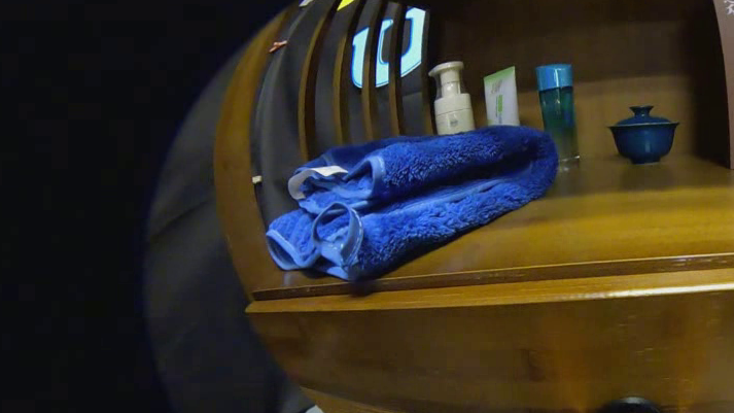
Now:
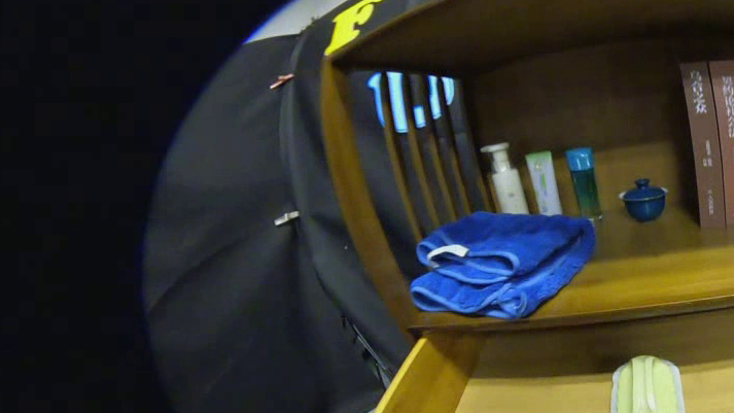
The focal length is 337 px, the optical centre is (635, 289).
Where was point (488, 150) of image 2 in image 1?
[436, 71]
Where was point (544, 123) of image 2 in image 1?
[520, 51]
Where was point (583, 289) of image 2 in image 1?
[508, 232]
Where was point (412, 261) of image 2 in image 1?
hidden
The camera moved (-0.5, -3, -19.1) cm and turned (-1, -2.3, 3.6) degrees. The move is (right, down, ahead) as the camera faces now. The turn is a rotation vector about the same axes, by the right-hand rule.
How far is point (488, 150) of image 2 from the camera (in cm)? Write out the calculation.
Same point in image 1: (436, 71)
Lens distortion: too large to triangulate
Depth by eye ≈ 44.1 cm
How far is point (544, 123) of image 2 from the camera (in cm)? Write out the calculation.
Same point in image 1: (520, 51)
Lens distortion: too large to triangulate
Depth by eye ≈ 51.1 cm
